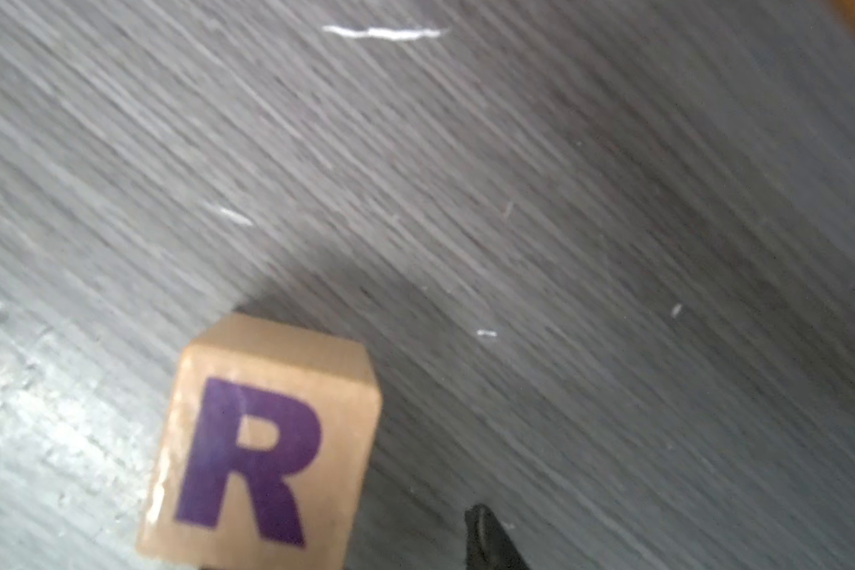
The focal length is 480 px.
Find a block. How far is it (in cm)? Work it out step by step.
Location: (271, 424)
Opposite edges: (164, 428), (363, 475)
Span in the image = sqrt((363 - 164)^2 + (475 - 428)^2) = 204 px
Real span ≈ 2.8 cm
Depth = focal length * real span / span in the image = 480 * 2.8 / 204 = 6.6 cm
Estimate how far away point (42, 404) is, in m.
0.092
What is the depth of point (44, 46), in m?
0.090
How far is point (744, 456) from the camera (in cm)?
10.5
